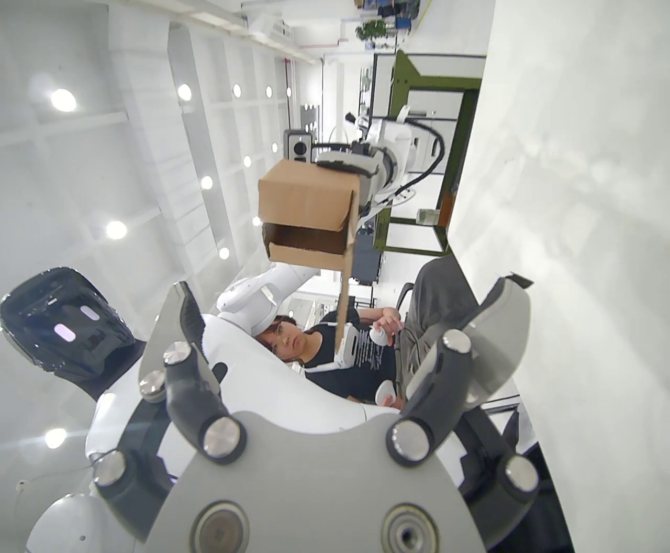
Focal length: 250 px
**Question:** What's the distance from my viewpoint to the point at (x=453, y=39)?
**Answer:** 2.13 m

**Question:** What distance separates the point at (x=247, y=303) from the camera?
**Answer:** 0.58 m

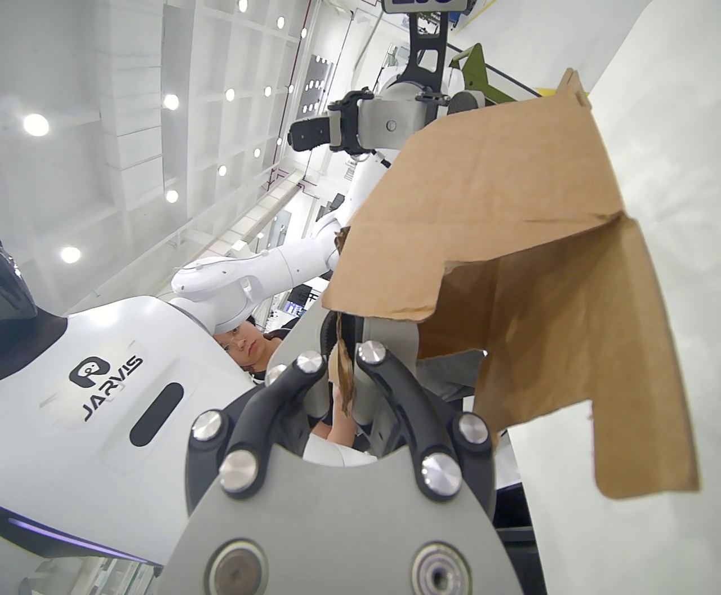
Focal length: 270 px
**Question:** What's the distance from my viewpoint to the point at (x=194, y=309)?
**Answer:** 0.43 m

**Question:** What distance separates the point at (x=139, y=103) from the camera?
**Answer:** 3.57 m

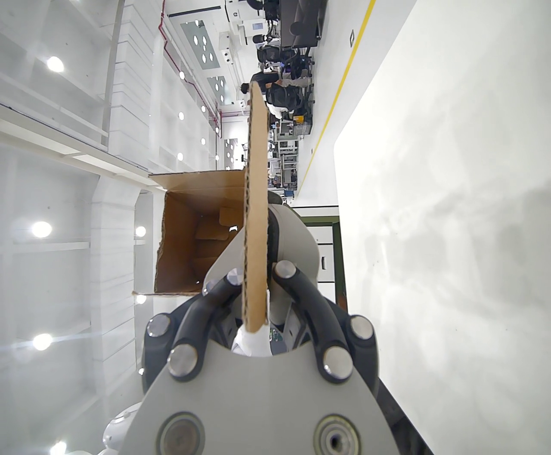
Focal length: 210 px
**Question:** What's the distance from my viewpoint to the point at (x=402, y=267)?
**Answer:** 0.32 m

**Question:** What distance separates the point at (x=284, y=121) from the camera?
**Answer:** 3.87 m

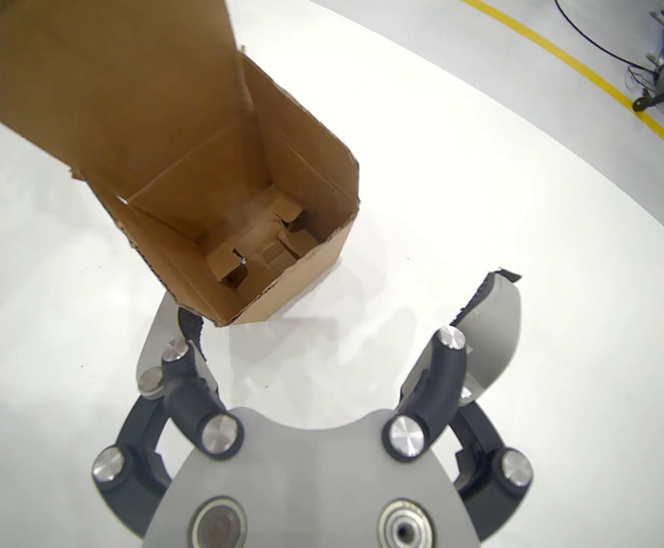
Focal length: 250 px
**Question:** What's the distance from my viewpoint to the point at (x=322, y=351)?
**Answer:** 0.18 m

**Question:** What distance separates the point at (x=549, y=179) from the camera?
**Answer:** 0.22 m

